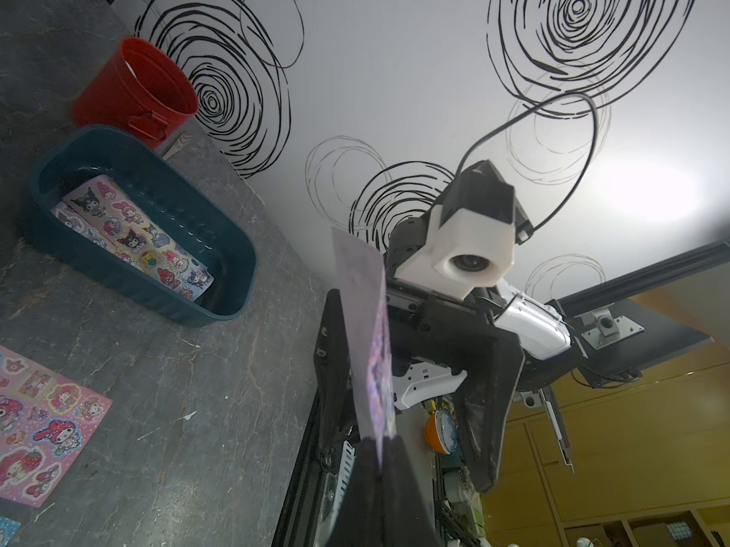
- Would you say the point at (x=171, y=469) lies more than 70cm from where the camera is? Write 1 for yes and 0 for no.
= 0
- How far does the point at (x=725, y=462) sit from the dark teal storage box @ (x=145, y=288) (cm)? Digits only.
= 377.1
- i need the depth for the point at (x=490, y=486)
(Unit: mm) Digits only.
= 157
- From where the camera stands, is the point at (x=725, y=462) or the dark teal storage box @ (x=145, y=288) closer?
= dark teal storage box @ (x=145, y=288)
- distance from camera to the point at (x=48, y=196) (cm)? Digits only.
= 35.1
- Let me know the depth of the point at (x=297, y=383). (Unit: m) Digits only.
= 0.566
